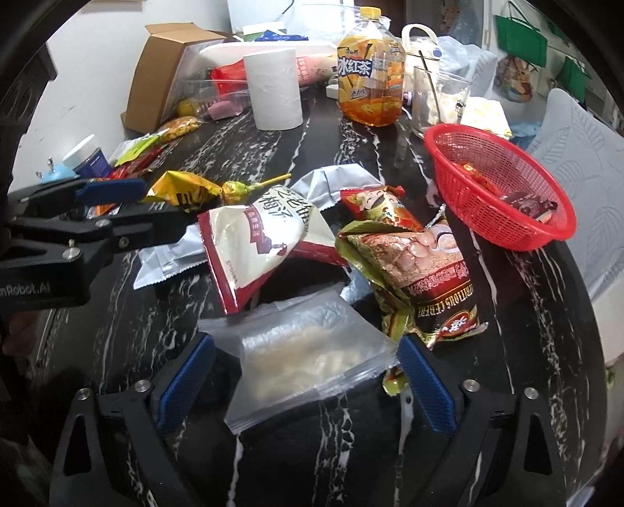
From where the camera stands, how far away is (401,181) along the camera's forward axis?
22.8cm

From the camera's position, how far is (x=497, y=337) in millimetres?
127

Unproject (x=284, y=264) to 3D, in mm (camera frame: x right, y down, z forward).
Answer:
(-17, -1, 177)

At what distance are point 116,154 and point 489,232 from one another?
569mm

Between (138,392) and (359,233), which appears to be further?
(359,233)

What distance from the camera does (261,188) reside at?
0.233 m

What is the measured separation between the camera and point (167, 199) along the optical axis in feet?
0.583

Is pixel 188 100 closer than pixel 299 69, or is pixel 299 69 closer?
pixel 188 100

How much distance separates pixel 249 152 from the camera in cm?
28.7

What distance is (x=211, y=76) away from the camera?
1.169 feet

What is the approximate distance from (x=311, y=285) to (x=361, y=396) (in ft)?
0.265

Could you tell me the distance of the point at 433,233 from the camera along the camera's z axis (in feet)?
0.376

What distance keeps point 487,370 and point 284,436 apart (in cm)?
13.5

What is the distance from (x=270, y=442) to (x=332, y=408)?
0.041m

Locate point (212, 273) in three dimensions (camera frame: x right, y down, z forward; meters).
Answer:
(-0.057, 0.004, 0.137)

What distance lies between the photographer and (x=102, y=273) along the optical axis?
190 mm

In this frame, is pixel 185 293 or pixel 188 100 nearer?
pixel 185 293
